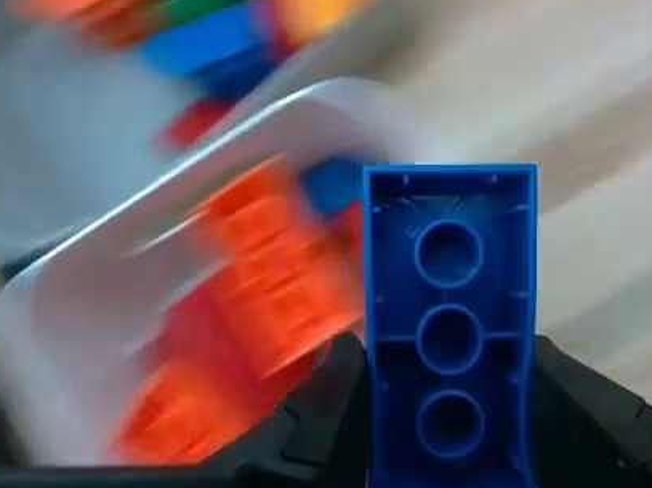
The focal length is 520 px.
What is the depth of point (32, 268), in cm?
16.5
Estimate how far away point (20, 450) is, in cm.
23.5
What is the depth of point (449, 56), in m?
0.235
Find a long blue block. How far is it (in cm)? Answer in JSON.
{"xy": [449, 303], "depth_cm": 10.0}
